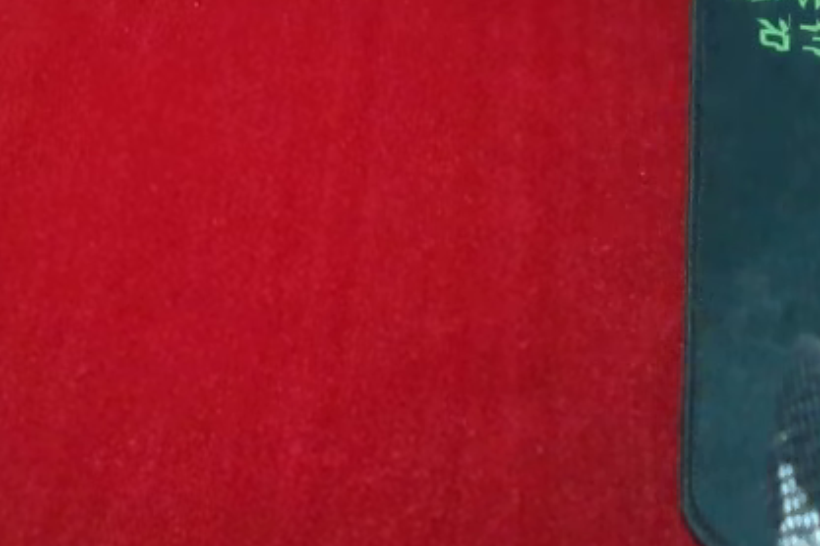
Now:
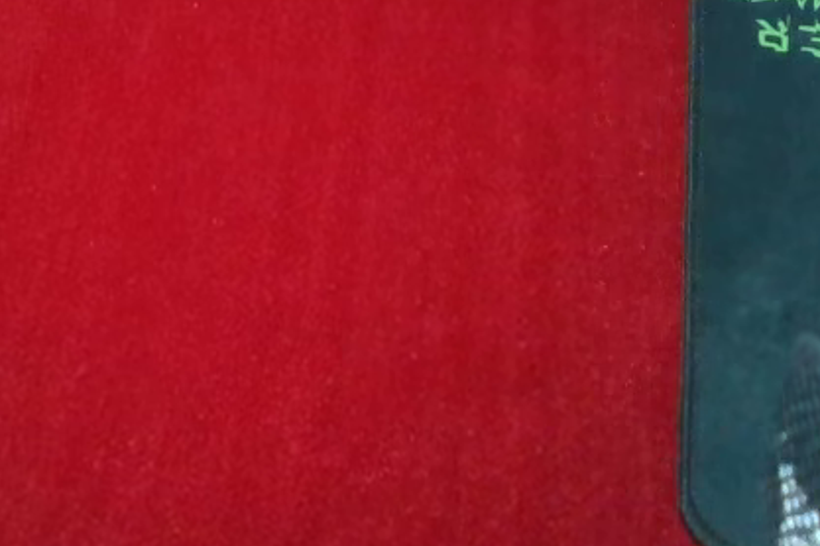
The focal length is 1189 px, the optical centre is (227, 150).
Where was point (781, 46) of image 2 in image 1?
[782, 45]
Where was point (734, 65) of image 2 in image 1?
[736, 65]
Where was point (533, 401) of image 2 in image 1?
[535, 401]
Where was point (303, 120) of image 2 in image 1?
[304, 120]
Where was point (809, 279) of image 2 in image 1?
[810, 279]
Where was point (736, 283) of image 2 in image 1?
[737, 283]
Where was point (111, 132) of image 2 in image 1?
[111, 131]
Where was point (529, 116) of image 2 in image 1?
[531, 116]
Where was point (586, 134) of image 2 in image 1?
[588, 134]
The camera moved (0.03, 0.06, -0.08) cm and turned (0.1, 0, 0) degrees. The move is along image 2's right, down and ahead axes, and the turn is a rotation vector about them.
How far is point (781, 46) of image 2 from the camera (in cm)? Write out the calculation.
In image 1: (782, 45)
Lens distortion: small
Without the rotation = (782, 45) rotated by (-0.1, 0, 0) degrees = (782, 47)
Shift in x = 782 - 781 = 1 px, too small to triangulate
Depth ≈ 41.6 cm
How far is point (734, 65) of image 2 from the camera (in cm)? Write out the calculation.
In image 1: (736, 65)
Lens distortion: small
Without the rotation = (736, 65) rotated by (-0.1, 0, 0) degrees = (736, 67)
Shift in x = 736 - 734 = 2 px, too small to triangulate
Depth ≈ 41.3 cm
